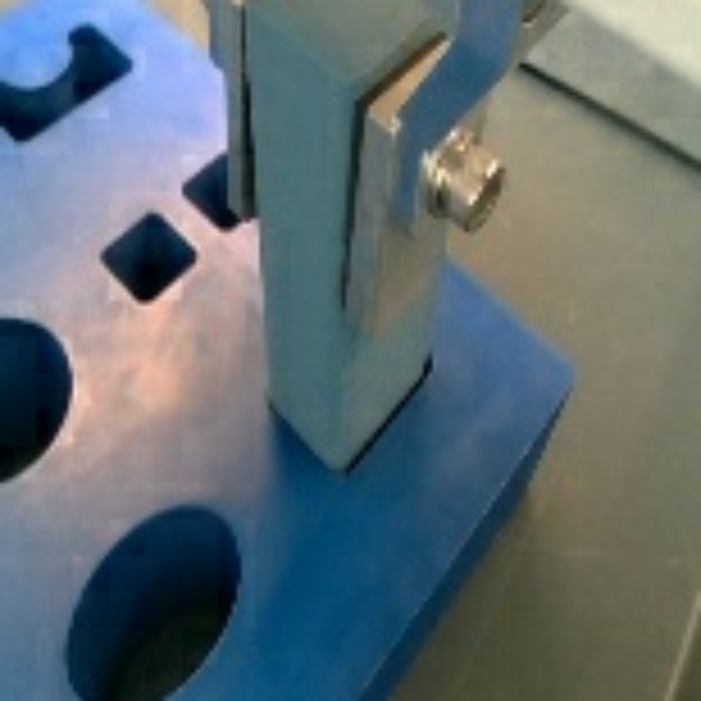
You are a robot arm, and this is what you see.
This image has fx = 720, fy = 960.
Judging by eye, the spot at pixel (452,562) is 18.0 centimetres from the camera.
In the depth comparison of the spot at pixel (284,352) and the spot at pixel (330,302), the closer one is the spot at pixel (330,302).
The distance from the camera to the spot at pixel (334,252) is 14.1 centimetres.
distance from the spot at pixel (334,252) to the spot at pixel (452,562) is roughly 7.3 centimetres
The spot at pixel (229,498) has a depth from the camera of 18.0 centimetres.
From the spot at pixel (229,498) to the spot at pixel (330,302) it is 5.3 centimetres.
